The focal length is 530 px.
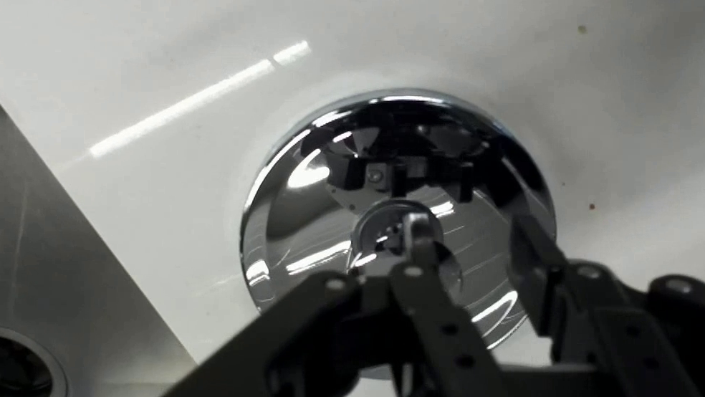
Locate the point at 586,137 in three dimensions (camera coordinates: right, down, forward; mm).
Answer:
(95, -25, 210)

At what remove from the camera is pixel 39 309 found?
436 millimetres

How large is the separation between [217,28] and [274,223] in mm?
77

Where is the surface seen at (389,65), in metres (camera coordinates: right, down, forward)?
(0.014, -0.051, 0.200)

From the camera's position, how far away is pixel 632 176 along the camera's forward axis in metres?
0.22

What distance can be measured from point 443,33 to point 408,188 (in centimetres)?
6.0

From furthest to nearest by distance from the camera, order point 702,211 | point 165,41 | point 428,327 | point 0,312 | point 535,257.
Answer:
point 0,312, point 702,211, point 165,41, point 535,257, point 428,327

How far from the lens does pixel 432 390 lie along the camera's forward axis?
84 mm

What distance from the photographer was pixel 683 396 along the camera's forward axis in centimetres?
7.6

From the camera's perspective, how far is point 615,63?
19.9 cm

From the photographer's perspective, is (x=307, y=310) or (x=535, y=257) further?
(x=535, y=257)

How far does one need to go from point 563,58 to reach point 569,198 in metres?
0.06

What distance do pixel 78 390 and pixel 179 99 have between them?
37.4cm

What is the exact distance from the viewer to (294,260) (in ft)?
0.72

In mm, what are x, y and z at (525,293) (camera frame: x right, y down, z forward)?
(51, 28, 152)

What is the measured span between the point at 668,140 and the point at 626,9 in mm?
57

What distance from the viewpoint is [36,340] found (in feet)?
1.47

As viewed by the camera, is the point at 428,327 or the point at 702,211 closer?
the point at 428,327

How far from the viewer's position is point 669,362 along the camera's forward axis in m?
0.09

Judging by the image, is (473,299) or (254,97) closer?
(254,97)

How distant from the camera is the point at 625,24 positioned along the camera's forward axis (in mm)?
194

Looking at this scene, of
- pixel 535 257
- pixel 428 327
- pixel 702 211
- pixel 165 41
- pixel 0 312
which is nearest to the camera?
pixel 428 327

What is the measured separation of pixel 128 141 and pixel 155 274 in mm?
59
